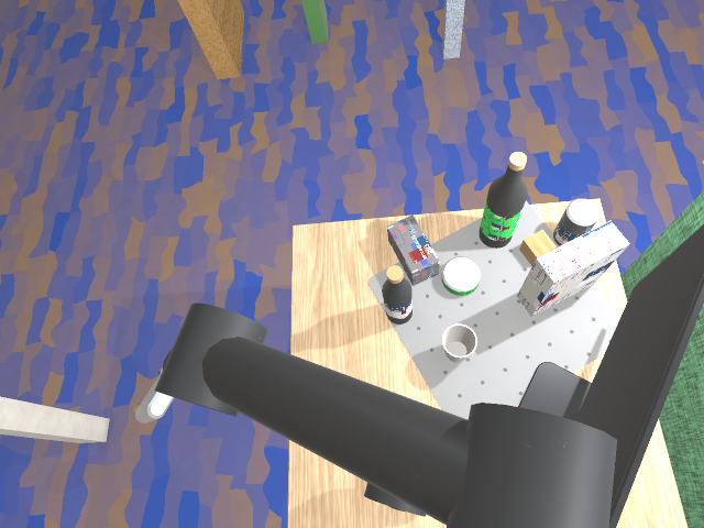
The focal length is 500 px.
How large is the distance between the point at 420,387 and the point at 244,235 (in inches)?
48.97

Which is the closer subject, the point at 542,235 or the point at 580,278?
the point at 580,278

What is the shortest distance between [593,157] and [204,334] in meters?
1.910

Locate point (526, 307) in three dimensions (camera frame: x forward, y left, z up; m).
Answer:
(1.090, -0.379, -0.094)

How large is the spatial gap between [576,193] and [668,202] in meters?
0.330

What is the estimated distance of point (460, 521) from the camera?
0.344m

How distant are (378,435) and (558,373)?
2.417 ft

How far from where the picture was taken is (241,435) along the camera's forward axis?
176.8cm

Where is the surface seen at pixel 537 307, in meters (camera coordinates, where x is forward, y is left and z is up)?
(1.031, -0.381, -0.089)

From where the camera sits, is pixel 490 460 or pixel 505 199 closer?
pixel 490 460

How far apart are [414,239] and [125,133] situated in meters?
1.853

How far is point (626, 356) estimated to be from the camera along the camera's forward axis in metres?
0.763

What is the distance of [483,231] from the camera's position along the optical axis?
113.2 centimetres

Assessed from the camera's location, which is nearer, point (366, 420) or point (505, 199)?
point (366, 420)

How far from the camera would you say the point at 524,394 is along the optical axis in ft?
3.353

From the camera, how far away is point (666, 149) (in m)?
2.008

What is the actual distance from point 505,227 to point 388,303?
0.998ft

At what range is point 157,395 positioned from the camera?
70.1 centimetres

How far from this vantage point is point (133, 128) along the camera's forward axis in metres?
2.399

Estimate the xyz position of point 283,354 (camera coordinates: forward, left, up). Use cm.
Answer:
(55.1, 7.5, -10.0)

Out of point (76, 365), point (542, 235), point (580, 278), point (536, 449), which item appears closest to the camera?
point (536, 449)

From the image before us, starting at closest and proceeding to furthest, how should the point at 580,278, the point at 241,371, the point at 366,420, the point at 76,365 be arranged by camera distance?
the point at 366,420
the point at 241,371
the point at 580,278
the point at 76,365

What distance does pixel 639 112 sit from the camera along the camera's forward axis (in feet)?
6.856
